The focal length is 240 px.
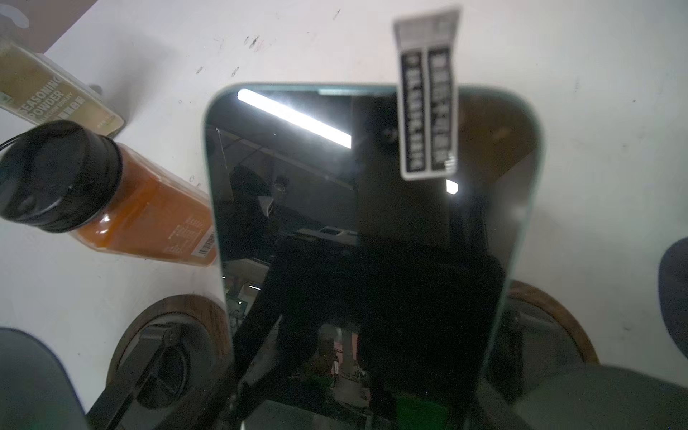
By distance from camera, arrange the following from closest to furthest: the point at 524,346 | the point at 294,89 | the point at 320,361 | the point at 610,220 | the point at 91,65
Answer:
the point at 294,89 < the point at 320,361 < the point at 524,346 < the point at 610,220 < the point at 91,65

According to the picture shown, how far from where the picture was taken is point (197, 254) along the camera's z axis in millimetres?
164

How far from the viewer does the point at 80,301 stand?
0.629ft

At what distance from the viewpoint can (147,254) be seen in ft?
0.43

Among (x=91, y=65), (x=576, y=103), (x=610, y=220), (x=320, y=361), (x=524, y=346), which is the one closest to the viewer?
(x=320, y=361)

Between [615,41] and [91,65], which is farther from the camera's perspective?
[91,65]

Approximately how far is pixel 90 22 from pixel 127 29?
0.06 m

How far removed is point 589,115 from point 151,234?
1.005ft

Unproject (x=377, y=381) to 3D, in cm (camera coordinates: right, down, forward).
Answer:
(1.0, 4.7, 7.1)

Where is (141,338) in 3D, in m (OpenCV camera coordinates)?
(-0.126, 0.075, 0.151)

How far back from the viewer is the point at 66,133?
0.10 metres

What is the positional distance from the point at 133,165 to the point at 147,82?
20.5cm

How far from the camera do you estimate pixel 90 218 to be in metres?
0.10

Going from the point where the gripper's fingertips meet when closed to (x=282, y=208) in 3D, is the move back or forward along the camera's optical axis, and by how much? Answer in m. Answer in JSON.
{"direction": "back", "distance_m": 0.033}

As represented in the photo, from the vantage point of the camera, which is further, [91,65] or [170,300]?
[91,65]

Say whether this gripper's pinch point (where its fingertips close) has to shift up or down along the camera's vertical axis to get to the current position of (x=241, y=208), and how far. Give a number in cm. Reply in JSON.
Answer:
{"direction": "up", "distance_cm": 5.1}

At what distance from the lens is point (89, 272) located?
19.8 cm

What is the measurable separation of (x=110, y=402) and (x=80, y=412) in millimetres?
54

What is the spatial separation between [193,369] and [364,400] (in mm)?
141

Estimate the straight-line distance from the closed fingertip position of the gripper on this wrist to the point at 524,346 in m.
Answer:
0.10

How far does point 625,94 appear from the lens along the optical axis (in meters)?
0.19

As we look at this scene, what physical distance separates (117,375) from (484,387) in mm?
184

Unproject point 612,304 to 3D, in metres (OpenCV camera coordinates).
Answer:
(0.167, 0.054, 0.150)

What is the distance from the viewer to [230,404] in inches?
2.94

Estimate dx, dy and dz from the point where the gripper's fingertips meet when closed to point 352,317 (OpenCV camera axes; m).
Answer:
(0.004, -0.023, -0.028)

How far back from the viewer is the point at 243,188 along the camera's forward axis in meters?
0.06

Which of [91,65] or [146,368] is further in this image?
[91,65]
